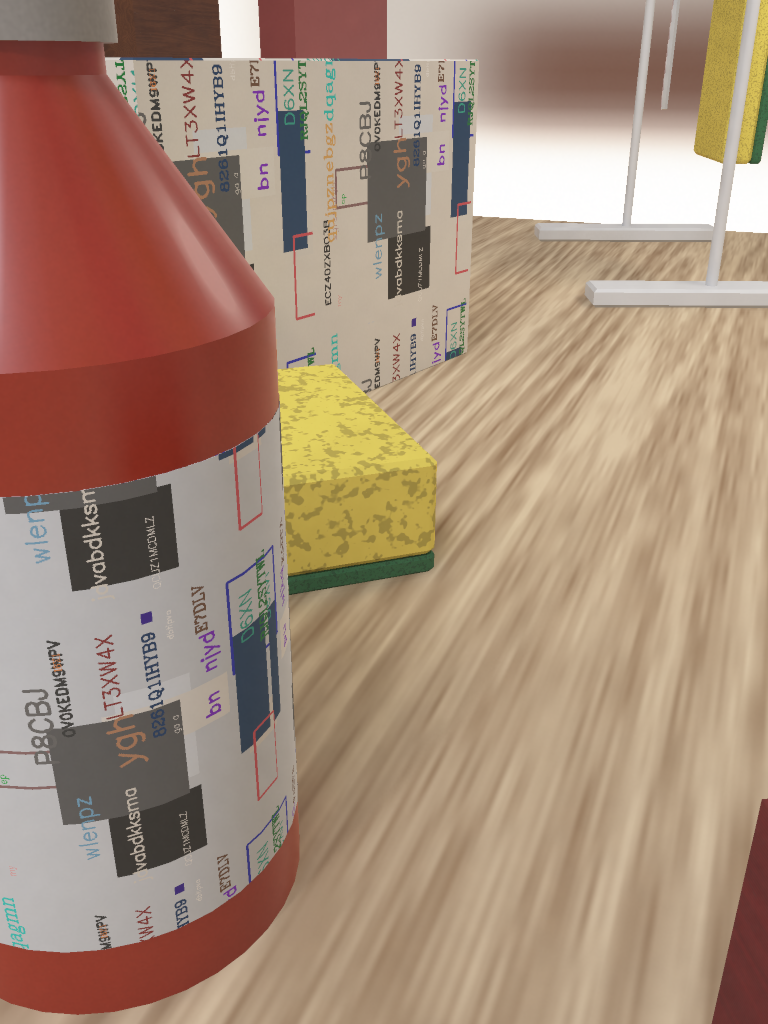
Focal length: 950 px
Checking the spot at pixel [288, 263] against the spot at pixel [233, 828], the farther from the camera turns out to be the spot at pixel [288, 263].
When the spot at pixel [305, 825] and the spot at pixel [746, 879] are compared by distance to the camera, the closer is the spot at pixel [746, 879].
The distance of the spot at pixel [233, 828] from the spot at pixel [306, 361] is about 28.6 cm.
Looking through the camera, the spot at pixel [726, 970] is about 13.1 cm away.
